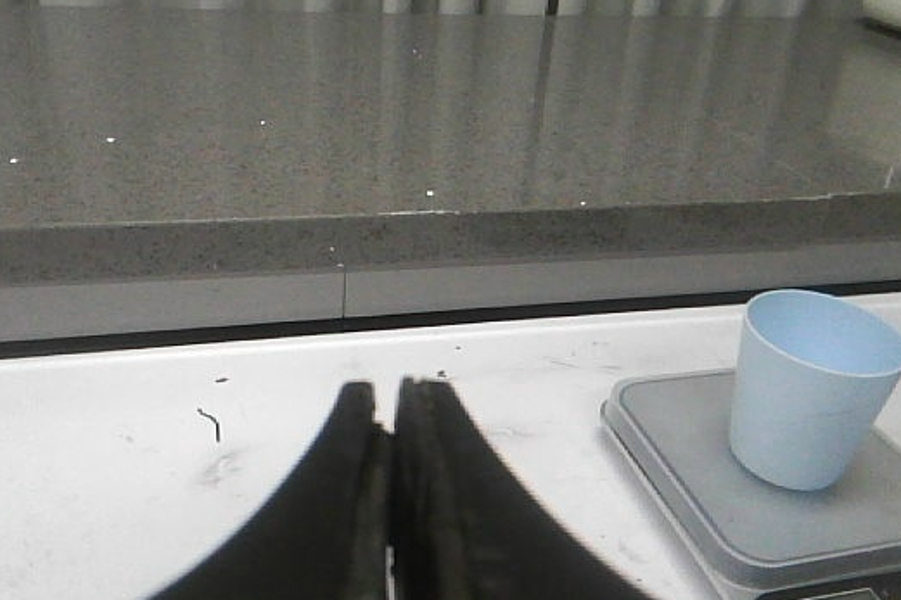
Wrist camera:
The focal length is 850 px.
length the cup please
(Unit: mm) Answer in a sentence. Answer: At its longest, the cup measures roughly 100 mm.
